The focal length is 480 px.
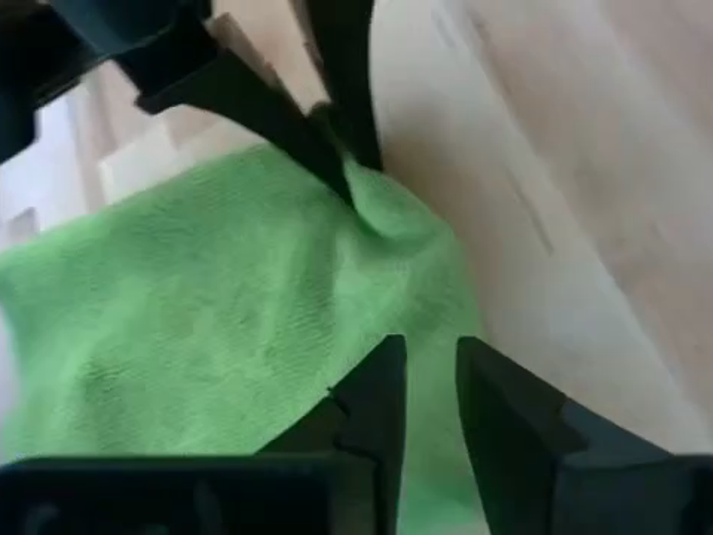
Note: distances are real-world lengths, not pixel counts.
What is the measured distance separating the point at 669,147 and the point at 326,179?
110mm

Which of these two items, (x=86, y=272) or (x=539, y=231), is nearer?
(x=539, y=231)

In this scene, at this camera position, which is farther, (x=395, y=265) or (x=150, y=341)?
(x=150, y=341)

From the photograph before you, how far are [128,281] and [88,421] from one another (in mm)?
55

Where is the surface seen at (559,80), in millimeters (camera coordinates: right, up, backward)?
(70, 64, -162)

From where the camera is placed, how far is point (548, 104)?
0.528 ft

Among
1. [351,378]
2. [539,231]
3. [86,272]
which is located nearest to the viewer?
[351,378]

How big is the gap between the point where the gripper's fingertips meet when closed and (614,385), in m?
0.06

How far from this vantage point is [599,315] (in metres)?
0.14

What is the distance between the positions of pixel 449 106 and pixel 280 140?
0.222ft

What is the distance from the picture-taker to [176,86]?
4.91 inches

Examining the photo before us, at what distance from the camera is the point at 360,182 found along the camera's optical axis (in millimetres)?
166

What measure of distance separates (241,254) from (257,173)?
0.105 feet

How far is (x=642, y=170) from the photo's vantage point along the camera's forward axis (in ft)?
0.47

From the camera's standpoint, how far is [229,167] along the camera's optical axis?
0.627ft

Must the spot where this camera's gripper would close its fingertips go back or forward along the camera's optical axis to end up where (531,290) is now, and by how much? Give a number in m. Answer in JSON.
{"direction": "forward", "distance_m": 0.039}

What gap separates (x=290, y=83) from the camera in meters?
0.21

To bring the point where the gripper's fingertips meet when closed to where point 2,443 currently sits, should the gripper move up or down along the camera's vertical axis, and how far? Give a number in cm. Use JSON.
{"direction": "down", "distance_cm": 5.8}

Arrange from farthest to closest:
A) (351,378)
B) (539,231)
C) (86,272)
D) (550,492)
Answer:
(86,272) > (539,231) > (351,378) > (550,492)

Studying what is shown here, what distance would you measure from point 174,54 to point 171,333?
0.352ft

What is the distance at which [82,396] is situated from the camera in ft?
0.62

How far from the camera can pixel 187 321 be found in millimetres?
190

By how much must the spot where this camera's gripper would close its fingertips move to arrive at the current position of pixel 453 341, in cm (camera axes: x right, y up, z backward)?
(1.3, -0.3, -4.0)

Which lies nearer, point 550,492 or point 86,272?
point 550,492

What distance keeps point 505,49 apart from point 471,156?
0.04 m

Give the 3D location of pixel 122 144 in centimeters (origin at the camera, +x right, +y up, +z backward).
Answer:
(-11.3, 6.0, -24.1)

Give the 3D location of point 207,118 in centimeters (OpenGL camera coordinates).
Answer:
(-6.7, 6.8, -22.3)
